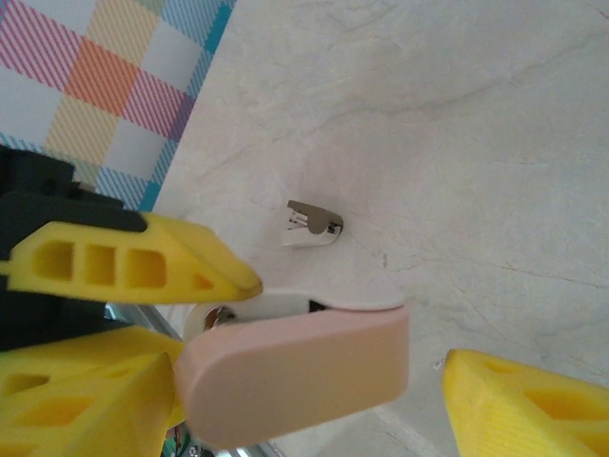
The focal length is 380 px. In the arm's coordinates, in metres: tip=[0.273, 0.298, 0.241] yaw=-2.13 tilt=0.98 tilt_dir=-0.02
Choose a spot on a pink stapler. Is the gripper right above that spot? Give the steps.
Pink stapler: at (280, 362)
Spot straight below the gripper: (306, 370)
Gap right in the picture ≈ 0.005 m, after correcting for the viewing angle (in raw pixels, the point is left of the landing spot)
Gap up in the picture ≈ 0.002 m
Picture right, in the arm's axes = (cos(yaw), sin(yaw)) = (cos(-2.13), sin(-2.13)) = (-0.531, -0.848)
Picture up, in the arm's axes = (-sin(yaw), cos(yaw)) = (0.848, -0.531)
Move = gap right · picture right + gap up · picture up = 0.005 · (-0.531, -0.848) + 0.002 · (0.848, -0.531) = (-0.001, -0.005) m
New position = tip + move = (0.273, 0.298) + (-0.001, -0.005) = (0.272, 0.293) m
Length of the move = √((-0.001)² + (-0.005)²) = 0.005 m
Lined up (within 0.02 m)? 0.005 < 0.02, so yes
